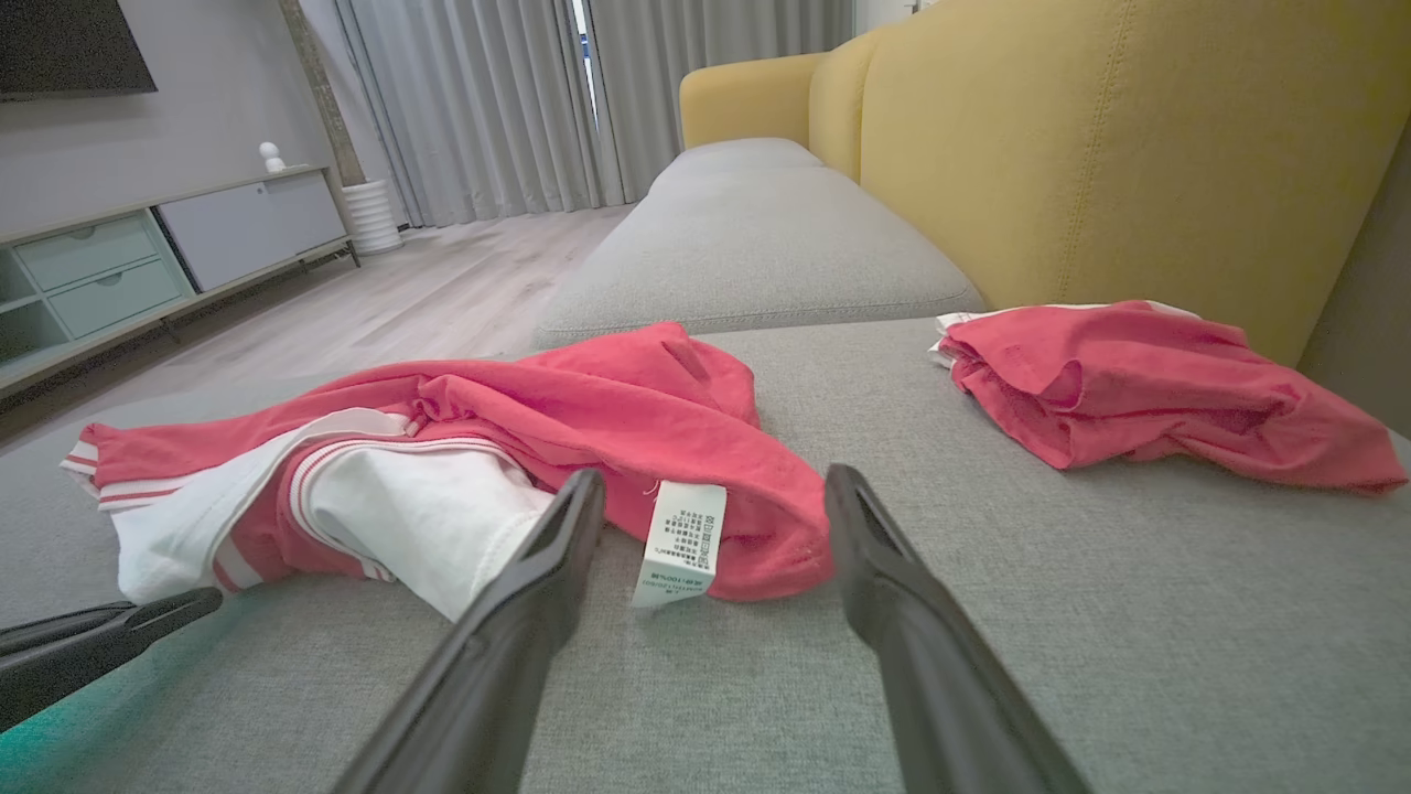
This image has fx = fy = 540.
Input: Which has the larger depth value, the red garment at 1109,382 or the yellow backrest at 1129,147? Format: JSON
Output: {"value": "yellow backrest"}
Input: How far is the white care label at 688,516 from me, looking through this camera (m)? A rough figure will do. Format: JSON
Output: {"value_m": 0.19}
